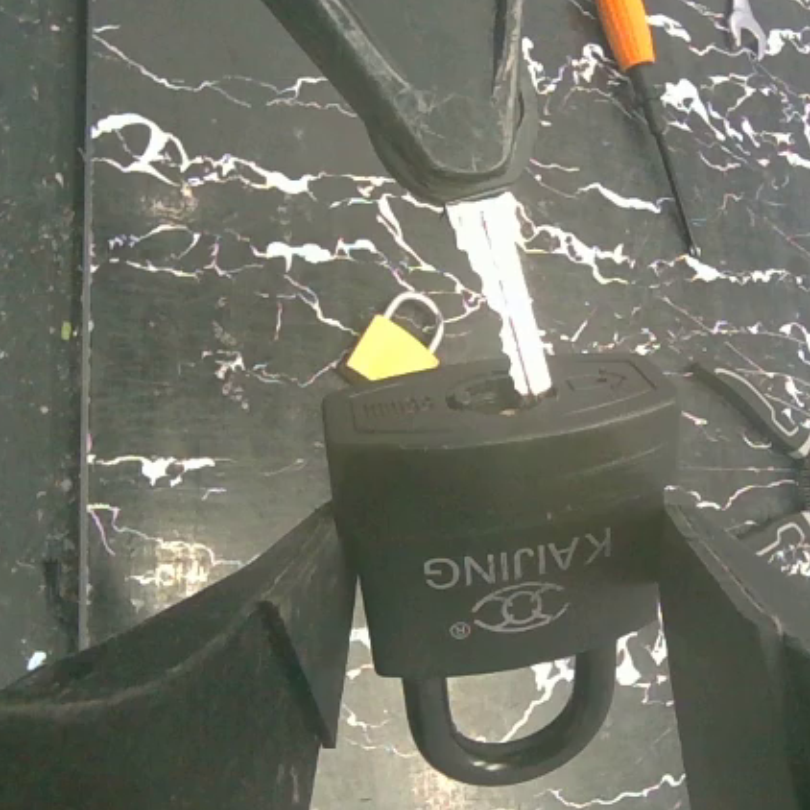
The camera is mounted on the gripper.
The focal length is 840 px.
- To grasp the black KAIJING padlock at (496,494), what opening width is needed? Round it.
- 5 centimeters
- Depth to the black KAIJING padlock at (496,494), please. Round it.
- 12 centimeters
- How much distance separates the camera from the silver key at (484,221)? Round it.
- 13 centimeters
